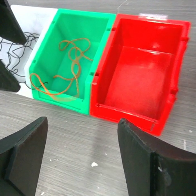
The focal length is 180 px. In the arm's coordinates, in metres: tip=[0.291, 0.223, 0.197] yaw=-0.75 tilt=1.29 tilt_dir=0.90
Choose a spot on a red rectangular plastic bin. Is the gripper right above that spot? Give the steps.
Red rectangular plastic bin: pixel (142, 78)
Going straight down, the gripper lands at: (108, 150)
Gap right in the picture ≈ 0.074 m
Gap up in the picture ≈ 0.130 m
Picture right, in the arm's axes = (cos(yaw), sin(yaw)) = (cos(-0.75), sin(-0.75)) = (0.732, -0.682)
Picture up, in the arm's axes = (-sin(yaw), cos(yaw)) = (0.682, 0.732)
Move = gap right × picture right + gap up × picture up = 0.074 × (0.732, -0.682) + 0.130 × (0.682, 0.732) = (0.143, 0.045) m
New position = tip + move = (0.291, 0.223) + (0.143, 0.045) = (0.434, 0.268) m
Distance to move = √(0.143² + 0.045²) = 0.150 m
Lined up (within 0.02 m)? 0.150 ≥ 0.02, so no
